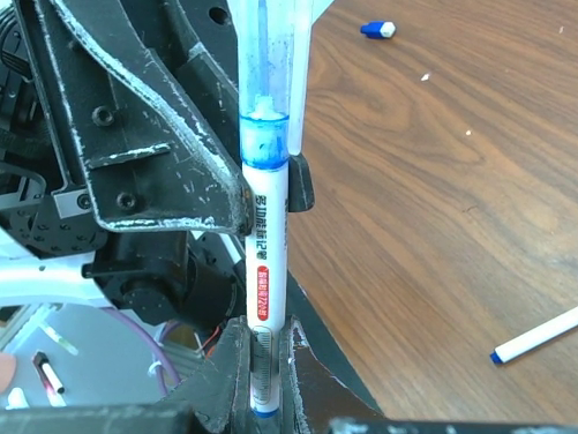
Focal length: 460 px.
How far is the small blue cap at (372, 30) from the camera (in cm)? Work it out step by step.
True size ≈ 3.9 cm
Opposite edges: (360, 30), (395, 30)
Size in pixels = 395 − 360 = 35 px
Distance = focal length × true size / size in pixels = 460 × 3.9 / 35 = 51.3 cm
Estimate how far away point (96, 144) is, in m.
0.148
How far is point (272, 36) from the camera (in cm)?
9.3
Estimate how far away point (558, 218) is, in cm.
30.4
